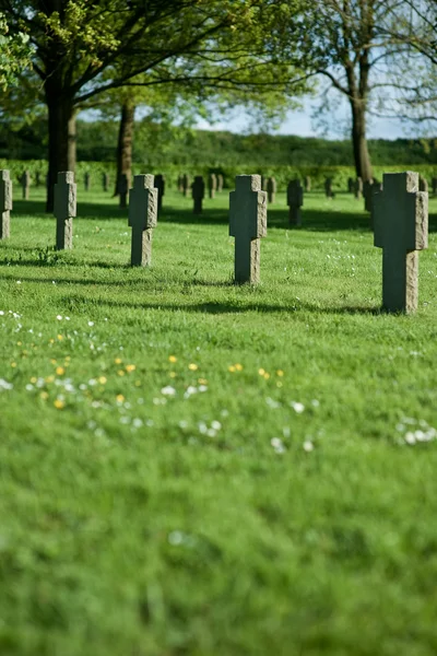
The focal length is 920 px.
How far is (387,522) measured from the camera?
391cm

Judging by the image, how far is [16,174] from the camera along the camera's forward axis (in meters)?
52.3

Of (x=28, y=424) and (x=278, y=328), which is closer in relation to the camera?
(x=28, y=424)

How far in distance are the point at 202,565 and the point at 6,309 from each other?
6.62 m

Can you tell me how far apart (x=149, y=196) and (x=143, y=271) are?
41.4 inches

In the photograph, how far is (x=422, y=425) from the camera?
5.34 metres

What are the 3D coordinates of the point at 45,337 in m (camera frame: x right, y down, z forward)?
(-1.50, 0.08, 7.99)

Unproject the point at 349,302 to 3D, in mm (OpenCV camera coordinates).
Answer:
(1478, -291, 10438)

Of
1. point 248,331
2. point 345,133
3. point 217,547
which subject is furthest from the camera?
point 345,133

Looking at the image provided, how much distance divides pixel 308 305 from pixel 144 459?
5684 mm

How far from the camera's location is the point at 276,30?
25906 mm

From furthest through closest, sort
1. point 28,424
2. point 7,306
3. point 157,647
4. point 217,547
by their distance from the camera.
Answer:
point 7,306
point 28,424
point 217,547
point 157,647

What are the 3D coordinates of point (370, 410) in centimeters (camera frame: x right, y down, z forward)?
(94, 51, 566)

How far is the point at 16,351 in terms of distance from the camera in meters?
7.35

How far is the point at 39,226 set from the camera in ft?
67.5

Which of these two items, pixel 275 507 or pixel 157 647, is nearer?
pixel 157 647

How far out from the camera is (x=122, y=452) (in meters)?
4.72

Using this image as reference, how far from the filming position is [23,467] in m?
4.55

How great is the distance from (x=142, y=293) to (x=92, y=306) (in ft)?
3.85

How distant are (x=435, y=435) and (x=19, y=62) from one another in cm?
1231

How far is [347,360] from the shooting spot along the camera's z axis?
7.15 meters

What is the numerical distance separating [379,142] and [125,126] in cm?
3453

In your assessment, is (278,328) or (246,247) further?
(246,247)
